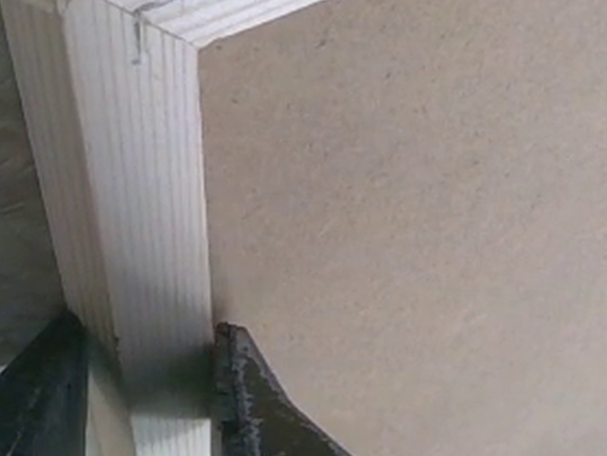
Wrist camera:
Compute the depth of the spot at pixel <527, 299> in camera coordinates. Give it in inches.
8.5 inches.

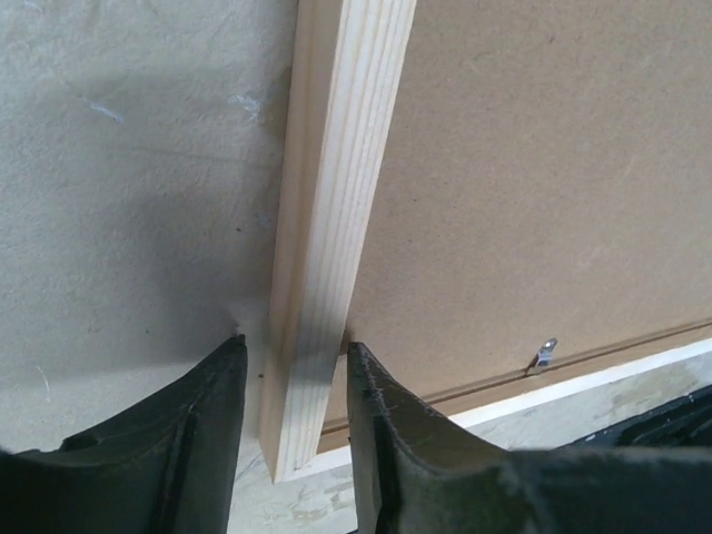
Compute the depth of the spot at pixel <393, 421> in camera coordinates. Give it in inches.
3.3 inches.

